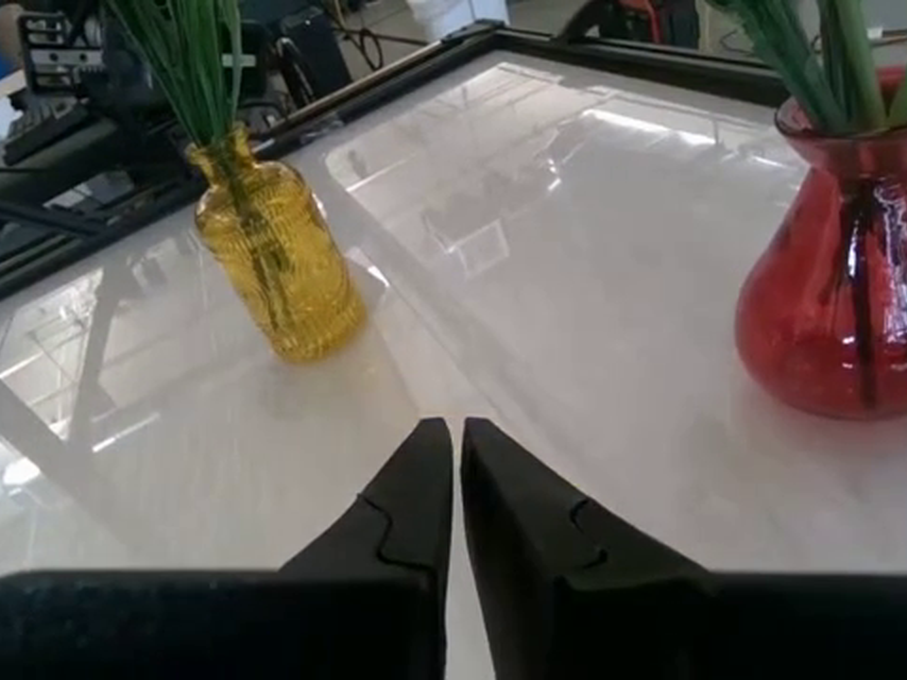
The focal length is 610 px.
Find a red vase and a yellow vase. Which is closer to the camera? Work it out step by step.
Red vase: pixel (864, 301), depth ≈ 18.2 cm
Yellow vase: pixel (263, 227), depth ≈ 30.0 cm
Compare the depths: 18.2 < 30.0
Answer: red vase
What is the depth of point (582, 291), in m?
0.313
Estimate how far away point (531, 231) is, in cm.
37.5
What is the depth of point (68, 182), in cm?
96.8
